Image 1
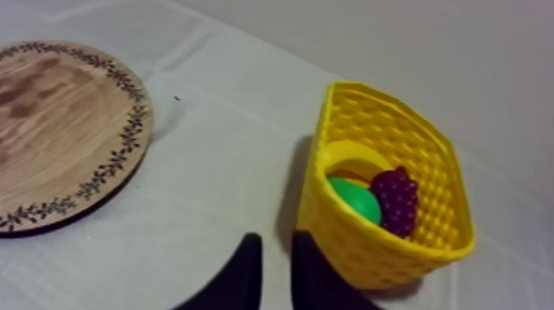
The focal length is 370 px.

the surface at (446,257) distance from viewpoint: 27.3 cm
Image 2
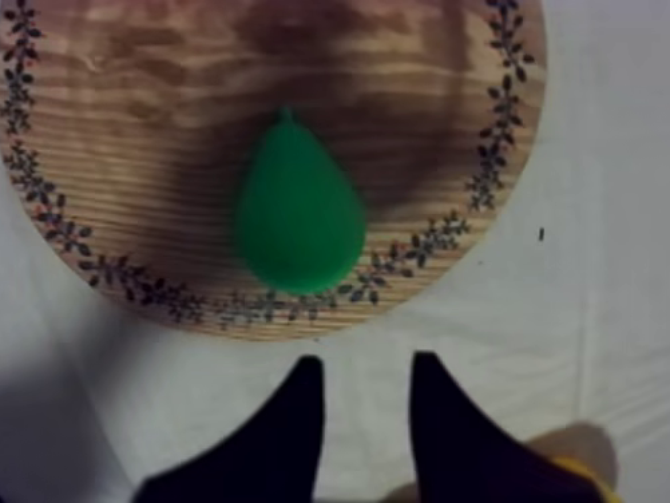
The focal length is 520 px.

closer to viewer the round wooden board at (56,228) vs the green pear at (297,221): the green pear
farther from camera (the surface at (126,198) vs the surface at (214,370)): the surface at (214,370)
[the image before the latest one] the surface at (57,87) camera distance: 38.5 cm
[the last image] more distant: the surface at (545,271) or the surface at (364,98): the surface at (545,271)
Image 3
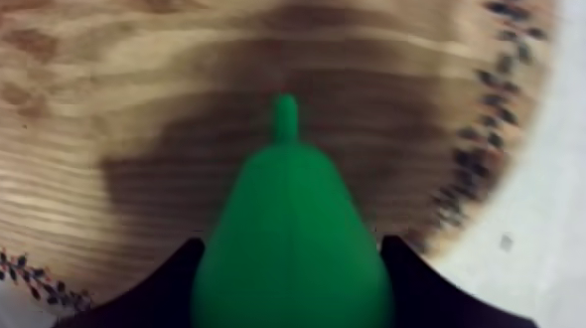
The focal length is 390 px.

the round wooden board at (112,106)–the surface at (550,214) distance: 21.0 cm
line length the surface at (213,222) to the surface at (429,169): 8.8 cm
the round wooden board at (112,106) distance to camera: 13.2 cm
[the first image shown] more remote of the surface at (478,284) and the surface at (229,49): the surface at (229,49)
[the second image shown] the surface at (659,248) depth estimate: 31.0 cm
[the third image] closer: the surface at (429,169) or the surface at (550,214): the surface at (429,169)
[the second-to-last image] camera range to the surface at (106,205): 25.7 cm
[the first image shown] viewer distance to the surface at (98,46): 46.4 cm
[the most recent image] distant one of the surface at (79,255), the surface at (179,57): the surface at (79,255)
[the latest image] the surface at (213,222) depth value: 15.3 cm
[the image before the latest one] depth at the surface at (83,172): 25.1 cm
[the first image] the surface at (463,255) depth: 28.0 cm
